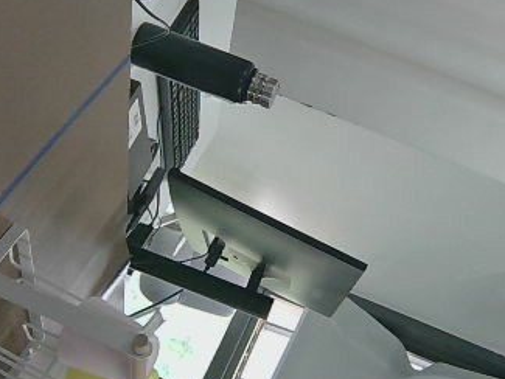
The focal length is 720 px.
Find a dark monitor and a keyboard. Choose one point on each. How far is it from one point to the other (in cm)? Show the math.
Dark monitor: pixel (306, 271), depth ≈ 113.9 cm
Keyboard: pixel (179, 100), depth ≈ 136.2 cm
Gap in the image plane ≈ 37.7 cm
Depth gap = 136.2 - 113.9 = 22.3 cm
Distance = sqrt(gap in the image plane^2 + depth gap^2) = sqrt(37.7^2 + 22.3^2) = 43.8 cm
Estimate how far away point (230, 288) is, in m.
1.249
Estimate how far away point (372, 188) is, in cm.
262.8
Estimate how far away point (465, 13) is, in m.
2.791
